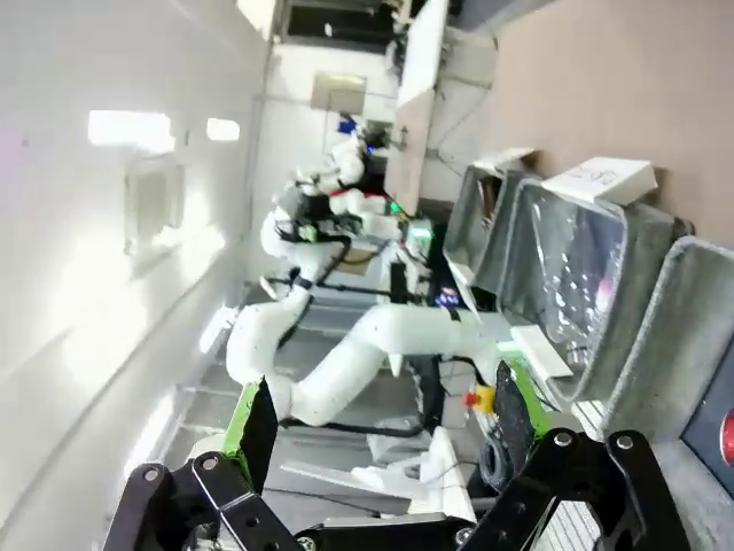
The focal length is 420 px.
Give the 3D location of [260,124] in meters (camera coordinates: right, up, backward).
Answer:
(-1.493, 2.232, -5.504)

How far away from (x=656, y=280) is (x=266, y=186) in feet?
19.06

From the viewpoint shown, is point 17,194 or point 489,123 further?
point 17,194

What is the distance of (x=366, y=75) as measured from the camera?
5.42 m

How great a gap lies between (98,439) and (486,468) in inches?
107.55

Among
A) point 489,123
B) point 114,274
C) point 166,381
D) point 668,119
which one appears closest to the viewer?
point 668,119

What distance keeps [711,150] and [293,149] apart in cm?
576.4

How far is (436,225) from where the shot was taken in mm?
2103

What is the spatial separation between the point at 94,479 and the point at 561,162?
10.672 ft

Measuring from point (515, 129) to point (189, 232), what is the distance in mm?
3710

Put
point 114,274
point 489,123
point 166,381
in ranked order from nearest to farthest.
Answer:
point 489,123 < point 114,274 < point 166,381

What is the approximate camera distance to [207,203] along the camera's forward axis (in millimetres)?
4216

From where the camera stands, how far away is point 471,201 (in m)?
0.93

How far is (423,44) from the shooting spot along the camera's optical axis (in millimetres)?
1981

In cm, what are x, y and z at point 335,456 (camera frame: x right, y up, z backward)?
(-27.7, -153.5, -349.8)

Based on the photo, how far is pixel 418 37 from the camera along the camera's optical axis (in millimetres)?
2180

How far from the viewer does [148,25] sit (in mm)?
2427

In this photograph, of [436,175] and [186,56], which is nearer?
[436,175]

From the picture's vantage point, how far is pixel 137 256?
2.96 metres

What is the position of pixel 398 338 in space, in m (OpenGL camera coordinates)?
(0.067, -0.117, -0.883)

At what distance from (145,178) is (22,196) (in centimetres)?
134.7

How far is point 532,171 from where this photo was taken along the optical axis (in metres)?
0.76

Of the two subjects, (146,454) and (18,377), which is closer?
(18,377)
